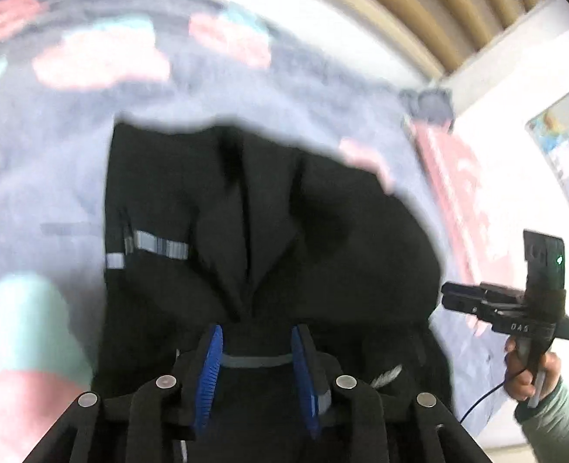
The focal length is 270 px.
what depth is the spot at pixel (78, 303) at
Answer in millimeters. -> 162 mm.
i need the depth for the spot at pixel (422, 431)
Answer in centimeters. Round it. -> 5 cm.
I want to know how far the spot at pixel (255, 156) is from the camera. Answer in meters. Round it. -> 0.25 m.
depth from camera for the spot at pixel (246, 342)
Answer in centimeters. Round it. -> 21 cm.
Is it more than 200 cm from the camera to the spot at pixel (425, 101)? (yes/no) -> No.
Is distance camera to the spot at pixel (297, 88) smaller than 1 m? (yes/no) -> Yes.
